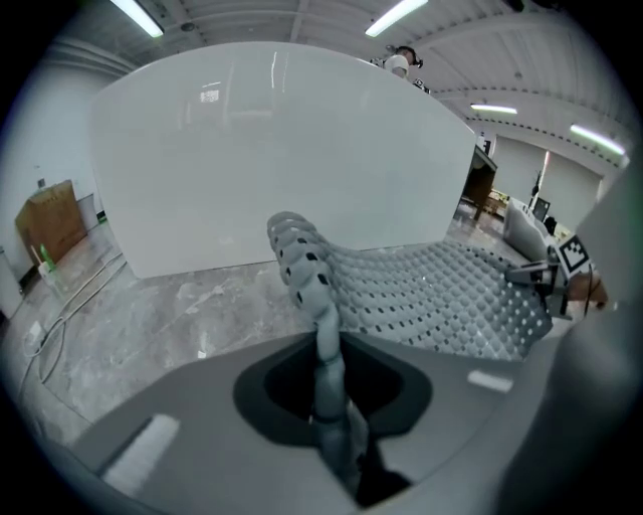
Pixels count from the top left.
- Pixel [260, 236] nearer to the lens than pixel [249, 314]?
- No
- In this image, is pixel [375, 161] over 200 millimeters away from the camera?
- Yes
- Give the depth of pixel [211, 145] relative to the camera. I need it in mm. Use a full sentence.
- Measured from the camera, pixel [211, 145] is 226 millimeters away.
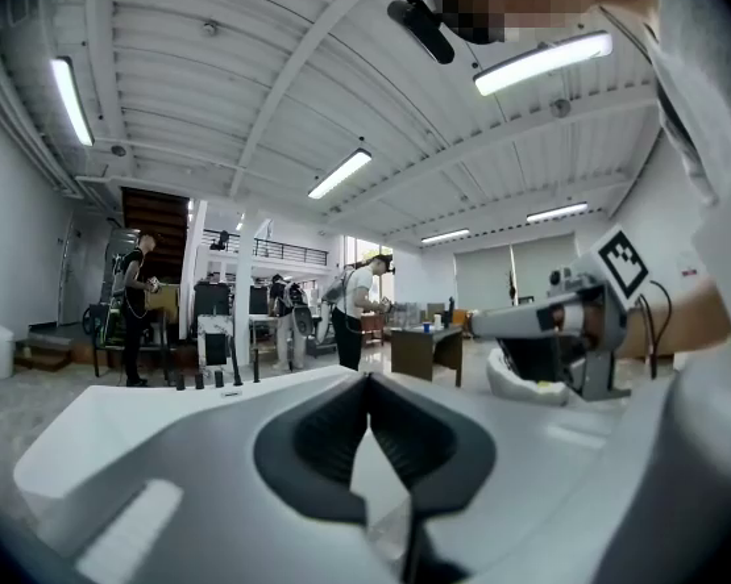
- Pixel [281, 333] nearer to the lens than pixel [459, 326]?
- No
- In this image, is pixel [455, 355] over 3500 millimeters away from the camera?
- No
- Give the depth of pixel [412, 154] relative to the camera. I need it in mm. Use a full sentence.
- Measured from the camera, pixel [412, 154] is 2085 millimeters away.
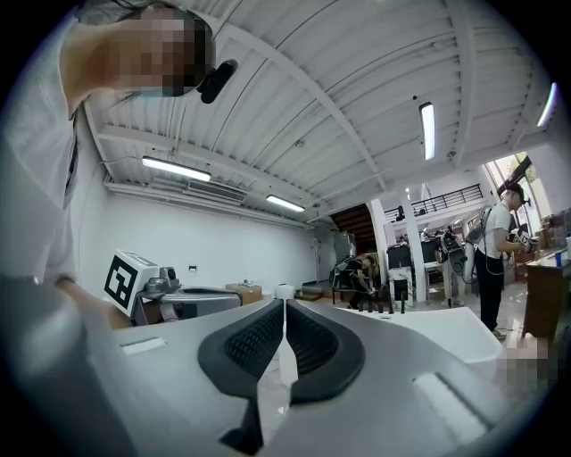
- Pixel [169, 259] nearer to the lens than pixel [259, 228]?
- Yes
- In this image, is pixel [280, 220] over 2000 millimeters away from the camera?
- Yes
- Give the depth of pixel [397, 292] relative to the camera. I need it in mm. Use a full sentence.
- Measured from the camera, pixel [397, 292] is 2022 millimeters away.
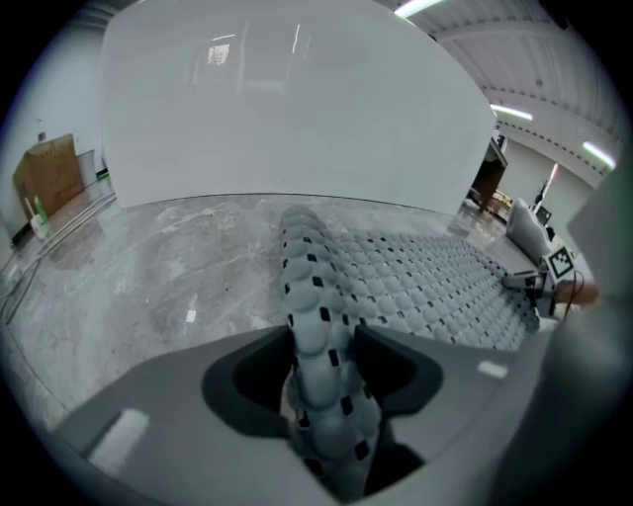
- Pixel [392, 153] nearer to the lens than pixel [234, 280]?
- No
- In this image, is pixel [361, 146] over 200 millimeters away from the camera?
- Yes
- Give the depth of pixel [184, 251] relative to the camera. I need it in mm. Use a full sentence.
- Measured from the camera, pixel [184, 251] is 162 millimeters away.
